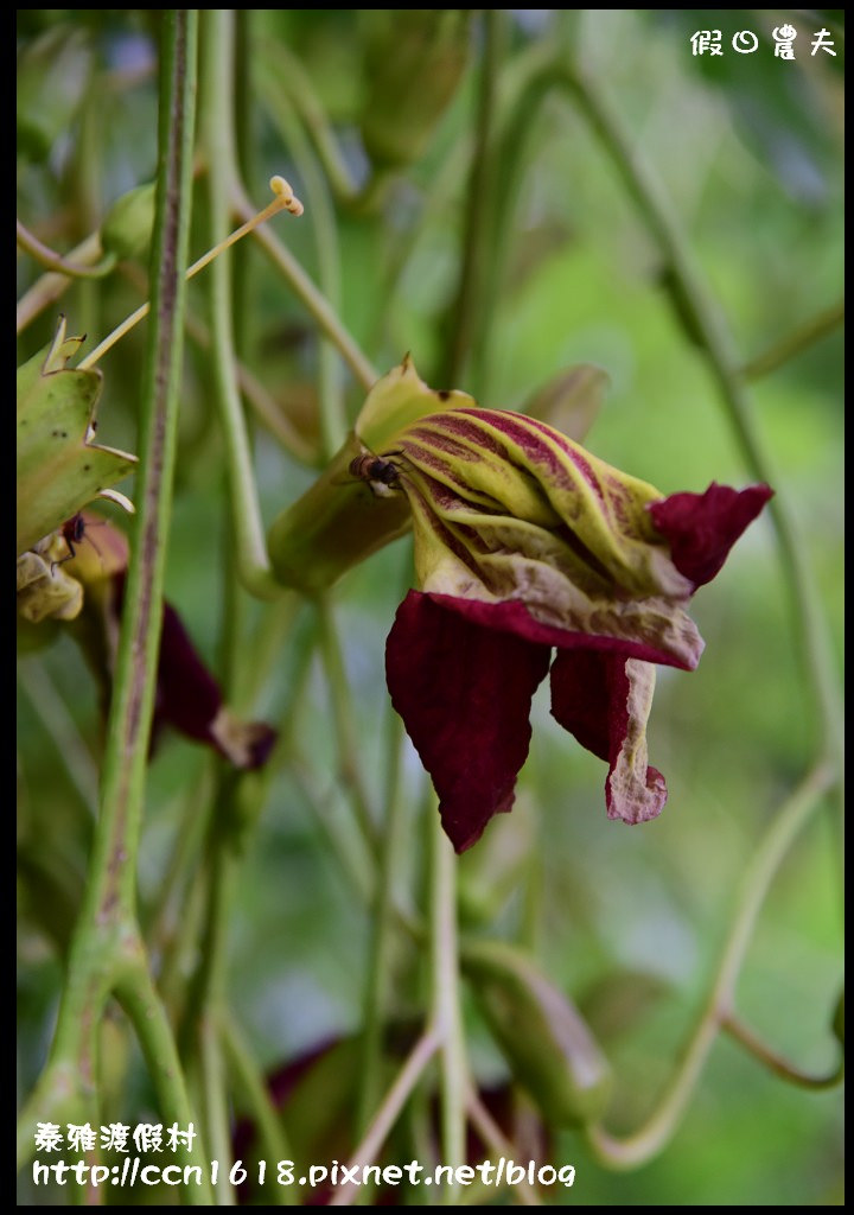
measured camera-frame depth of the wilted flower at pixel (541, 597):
38.5 cm
